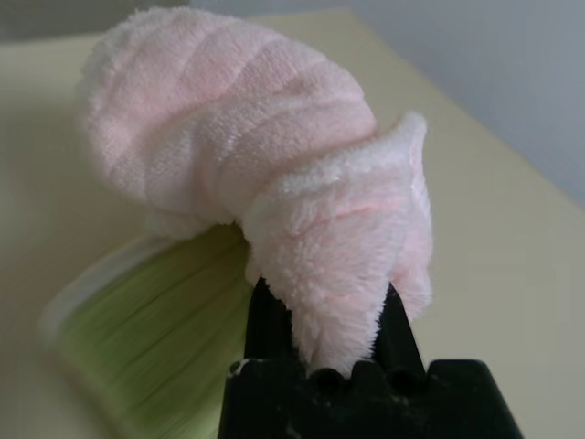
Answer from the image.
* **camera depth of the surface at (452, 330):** 13.1 inches
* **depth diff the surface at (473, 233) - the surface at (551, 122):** -7.6 inches
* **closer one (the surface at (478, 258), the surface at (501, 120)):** the surface at (478, 258)
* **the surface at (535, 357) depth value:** 14.6 inches
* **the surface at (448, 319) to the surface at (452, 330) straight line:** 0.4 inches
